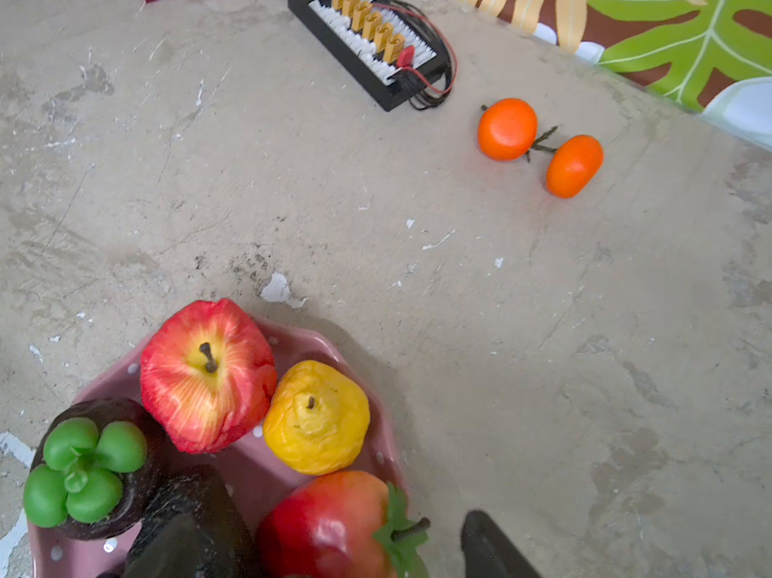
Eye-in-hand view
If someone said the camera shows the apple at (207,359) on the gripper's right, would you disagree or agree? disagree
Suppose a hand presses on the camera-view left side of the apple and shoves it sideways; will the apple go away from the gripper or toward the gripper? toward the gripper
